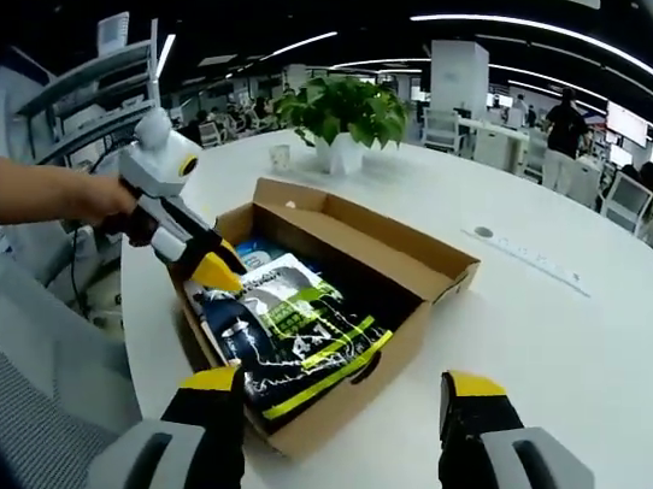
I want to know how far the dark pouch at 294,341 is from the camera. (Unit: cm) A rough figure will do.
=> The dark pouch at 294,341 sits about 19 centimeters away.
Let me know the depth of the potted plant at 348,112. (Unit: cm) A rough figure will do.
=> Approximately 59 centimeters.
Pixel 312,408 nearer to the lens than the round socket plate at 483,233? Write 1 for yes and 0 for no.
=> 1
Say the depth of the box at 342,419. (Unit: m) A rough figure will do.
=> Roughly 0.17 meters.
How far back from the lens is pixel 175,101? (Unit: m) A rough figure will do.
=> Depth: 4.72 meters.
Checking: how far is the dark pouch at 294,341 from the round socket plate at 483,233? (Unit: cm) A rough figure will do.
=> I'd say 42 centimeters.
